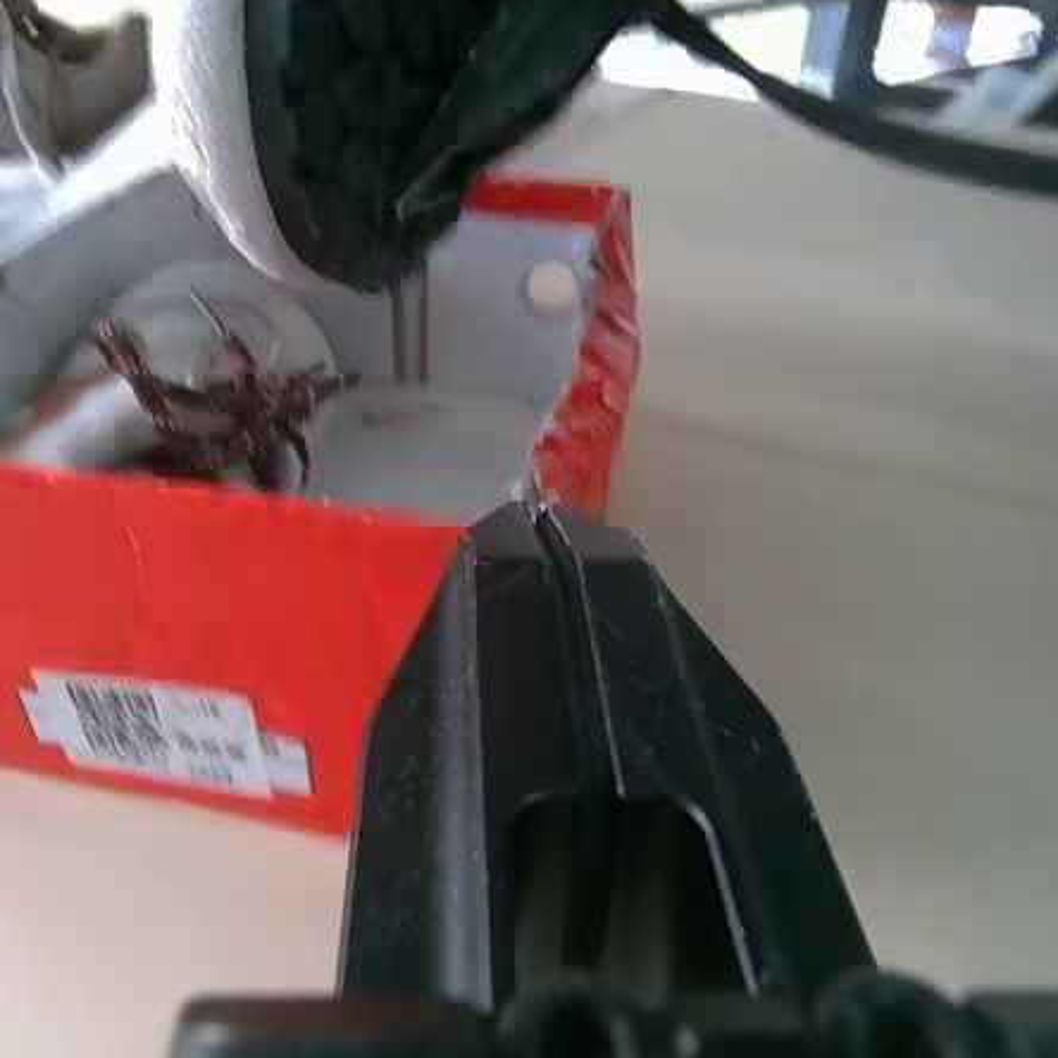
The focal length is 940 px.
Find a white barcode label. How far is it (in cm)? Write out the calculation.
Position in the image: (167, 732)
Opposite edges: (24, 707), (264, 749)
Size in pixels = sqrt((264 - 24)**2 + (749 - 707)**2) = 244 px
Real size ~ 4.8 cm
Distance from the camera = focal length * real size / size in pixels = 940 * 4.8 / 244 = 18.5 cm
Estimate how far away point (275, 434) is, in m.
0.222
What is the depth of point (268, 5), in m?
0.122
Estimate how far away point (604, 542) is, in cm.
8.1
